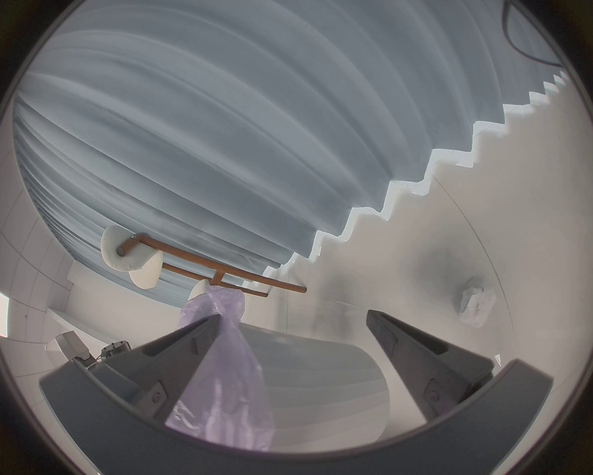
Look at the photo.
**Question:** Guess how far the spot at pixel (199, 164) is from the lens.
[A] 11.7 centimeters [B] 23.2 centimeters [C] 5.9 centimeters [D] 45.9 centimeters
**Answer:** D

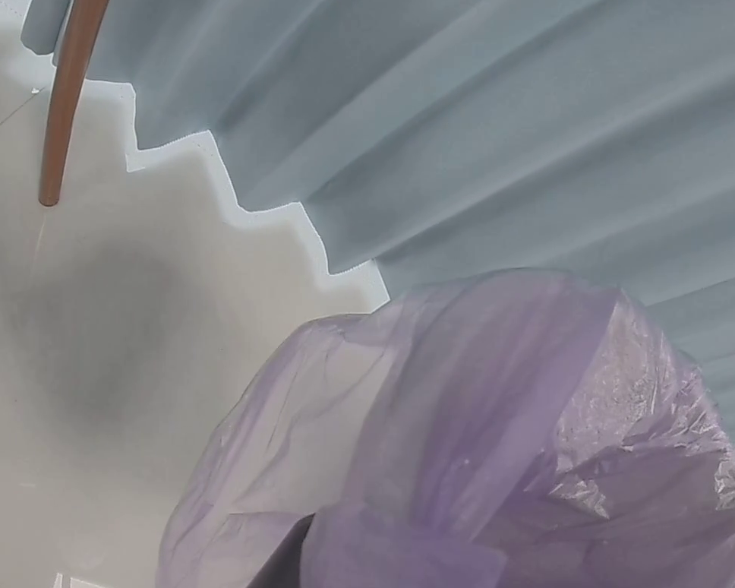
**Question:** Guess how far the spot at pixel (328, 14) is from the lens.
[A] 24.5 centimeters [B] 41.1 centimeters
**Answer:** B

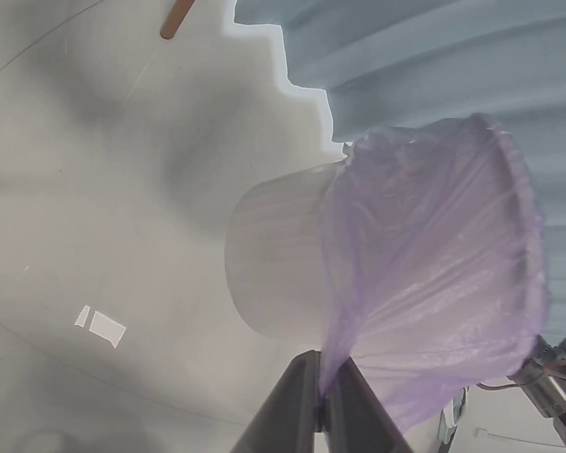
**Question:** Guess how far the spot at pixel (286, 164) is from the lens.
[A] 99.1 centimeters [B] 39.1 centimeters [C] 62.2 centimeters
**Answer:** C

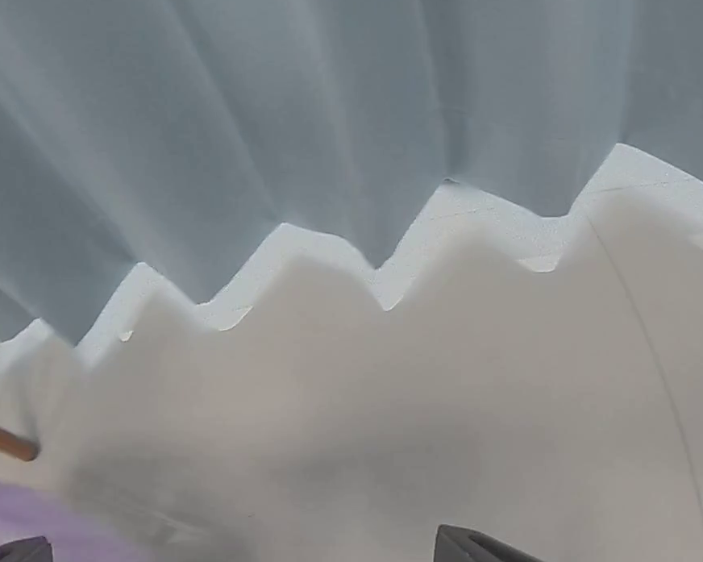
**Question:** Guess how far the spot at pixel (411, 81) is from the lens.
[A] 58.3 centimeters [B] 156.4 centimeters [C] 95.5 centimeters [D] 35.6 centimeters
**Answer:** D

